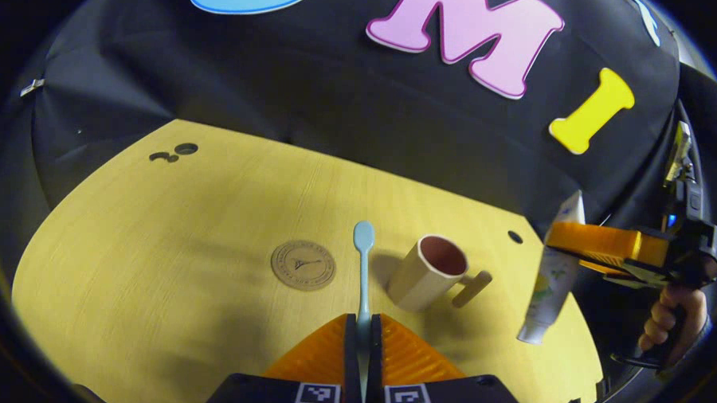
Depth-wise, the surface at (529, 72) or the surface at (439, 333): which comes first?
the surface at (439, 333)
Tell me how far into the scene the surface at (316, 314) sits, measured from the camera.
about 10.8 in
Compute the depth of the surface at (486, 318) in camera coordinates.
about 13.7 in
